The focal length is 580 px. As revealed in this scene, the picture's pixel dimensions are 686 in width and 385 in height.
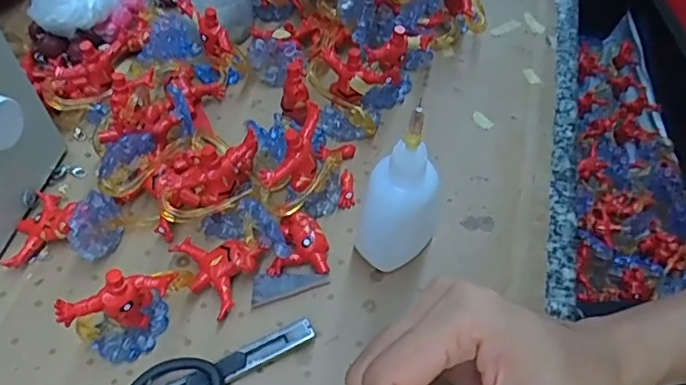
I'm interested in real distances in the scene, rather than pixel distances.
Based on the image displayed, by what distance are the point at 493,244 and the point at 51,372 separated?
226mm

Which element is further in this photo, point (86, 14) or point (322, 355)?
point (86, 14)

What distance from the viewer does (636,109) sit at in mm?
677

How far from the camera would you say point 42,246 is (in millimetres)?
301

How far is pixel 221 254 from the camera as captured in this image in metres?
0.284

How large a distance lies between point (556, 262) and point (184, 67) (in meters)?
0.249

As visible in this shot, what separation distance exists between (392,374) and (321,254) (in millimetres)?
102

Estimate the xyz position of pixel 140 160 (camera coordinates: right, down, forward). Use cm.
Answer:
(-11.1, -1.8, 31.5)

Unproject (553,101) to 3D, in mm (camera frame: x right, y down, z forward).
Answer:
(138, -59, 378)

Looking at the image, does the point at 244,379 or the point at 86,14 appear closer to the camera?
the point at 244,379

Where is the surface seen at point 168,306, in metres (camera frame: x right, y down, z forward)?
(-0.086, 0.056, 0.285)

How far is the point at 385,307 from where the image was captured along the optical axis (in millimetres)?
285

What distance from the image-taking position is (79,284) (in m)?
0.293

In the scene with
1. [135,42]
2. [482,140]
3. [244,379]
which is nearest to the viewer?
[244,379]

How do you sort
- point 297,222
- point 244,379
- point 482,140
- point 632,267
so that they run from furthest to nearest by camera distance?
1. point 632,267
2. point 482,140
3. point 297,222
4. point 244,379

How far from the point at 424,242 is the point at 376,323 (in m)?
0.052

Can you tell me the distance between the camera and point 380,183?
0.258 meters

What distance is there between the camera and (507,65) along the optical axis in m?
0.388

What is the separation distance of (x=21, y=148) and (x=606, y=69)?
675 millimetres

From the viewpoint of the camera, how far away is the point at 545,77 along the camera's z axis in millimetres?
385

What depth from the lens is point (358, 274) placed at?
29.7 centimetres

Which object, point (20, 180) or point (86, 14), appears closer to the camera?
point (20, 180)

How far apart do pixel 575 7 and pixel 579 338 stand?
1.024 ft
